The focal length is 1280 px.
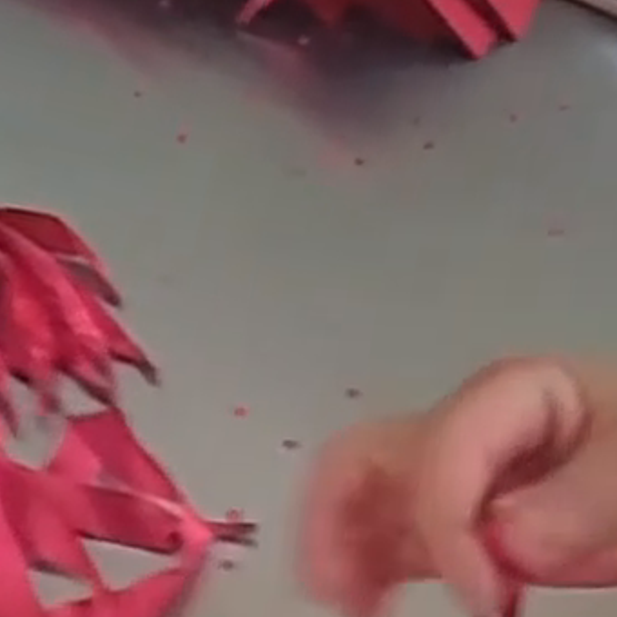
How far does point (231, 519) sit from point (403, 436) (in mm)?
179

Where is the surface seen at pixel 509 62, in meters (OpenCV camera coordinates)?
(0.107, -0.132, 0.677)

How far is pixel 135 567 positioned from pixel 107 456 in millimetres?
44

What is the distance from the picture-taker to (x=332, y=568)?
12.74 inches

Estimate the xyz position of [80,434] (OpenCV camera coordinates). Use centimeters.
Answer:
(-8.8, 4.9, 51.4)

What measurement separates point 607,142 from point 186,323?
0.780ft

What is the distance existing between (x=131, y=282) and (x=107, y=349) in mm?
38

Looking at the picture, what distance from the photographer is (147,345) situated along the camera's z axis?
21.88 inches

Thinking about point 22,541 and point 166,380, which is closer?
point 22,541

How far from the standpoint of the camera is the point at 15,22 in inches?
29.42

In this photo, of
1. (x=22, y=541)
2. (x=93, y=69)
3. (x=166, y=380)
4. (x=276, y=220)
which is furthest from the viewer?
(x=93, y=69)

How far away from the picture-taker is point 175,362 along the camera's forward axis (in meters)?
0.552

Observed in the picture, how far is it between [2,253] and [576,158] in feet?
0.918

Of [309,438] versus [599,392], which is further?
[309,438]

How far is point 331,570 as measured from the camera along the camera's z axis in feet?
1.062

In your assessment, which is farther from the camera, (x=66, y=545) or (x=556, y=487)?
(x=66, y=545)

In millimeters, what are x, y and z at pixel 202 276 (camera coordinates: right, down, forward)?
(-47, -15, 584)

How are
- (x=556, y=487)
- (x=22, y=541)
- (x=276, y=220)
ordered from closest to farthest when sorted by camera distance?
(x=556, y=487) < (x=22, y=541) < (x=276, y=220)

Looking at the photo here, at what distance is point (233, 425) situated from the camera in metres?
0.534

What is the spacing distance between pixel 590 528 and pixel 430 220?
319mm

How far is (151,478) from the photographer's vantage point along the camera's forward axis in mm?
497

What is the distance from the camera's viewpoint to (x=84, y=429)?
51.5cm

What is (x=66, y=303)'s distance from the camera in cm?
55.2
